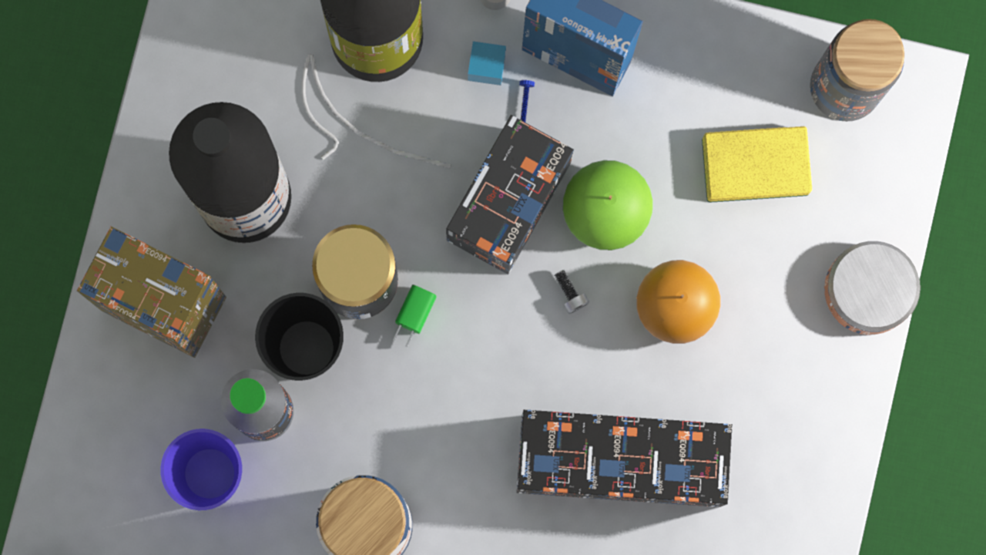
How far away does the surface at [162, 178] sit from the point where this was shot? Round it.
2.4 m.
What's the camera's distance to the cup at [299, 336]? Round it.
2.4 m or so.
Quick one: depth of the surface at [196, 482]? Round it.
The camera is 2.3 m from the surface at [196, 482].
From where this photo was taken, how far away is the jar at [857, 70]? Round it.
Approximately 2.2 m.
I need to know if the sponge at [756, 164] is closer than 1 m to the camera.
No
Could you estimate how far the surface at [203, 116] is from the camera? Round it.
The surface at [203, 116] sits about 2.1 m away.
Distance from camera: which is greater, the surface at [367, 492] or the surface at [1, 455]?
I think the surface at [1, 455].
Depth to the surface at [75, 378], please. Round it.
That's 2.4 m.
